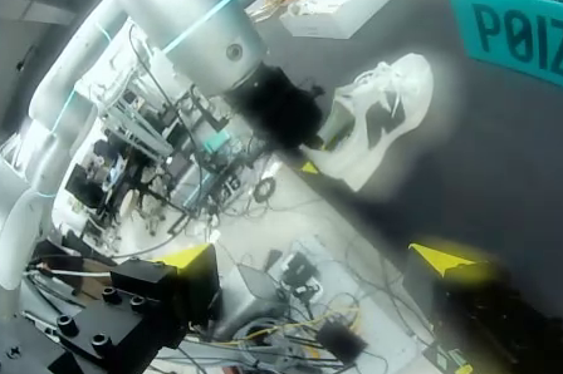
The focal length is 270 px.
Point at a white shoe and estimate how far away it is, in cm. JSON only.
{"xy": [377, 108], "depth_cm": 39.4}
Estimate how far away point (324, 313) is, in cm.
95.2
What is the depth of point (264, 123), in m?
0.289
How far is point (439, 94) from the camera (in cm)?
44.4
